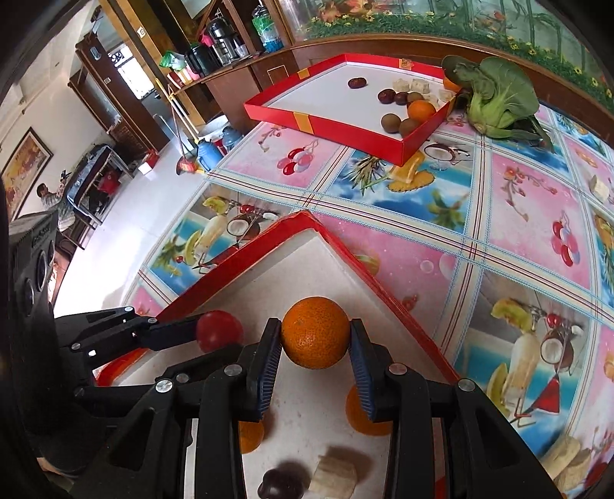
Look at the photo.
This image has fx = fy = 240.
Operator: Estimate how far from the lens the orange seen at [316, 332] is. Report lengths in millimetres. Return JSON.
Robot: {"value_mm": 101}
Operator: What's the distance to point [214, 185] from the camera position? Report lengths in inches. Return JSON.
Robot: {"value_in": 9.9}
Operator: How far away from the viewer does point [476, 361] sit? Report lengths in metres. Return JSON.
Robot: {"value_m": 0.113}
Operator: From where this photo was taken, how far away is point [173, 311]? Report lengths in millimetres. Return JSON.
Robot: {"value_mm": 161}
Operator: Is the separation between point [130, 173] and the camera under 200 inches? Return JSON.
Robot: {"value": true}
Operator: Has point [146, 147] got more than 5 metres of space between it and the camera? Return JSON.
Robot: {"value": false}
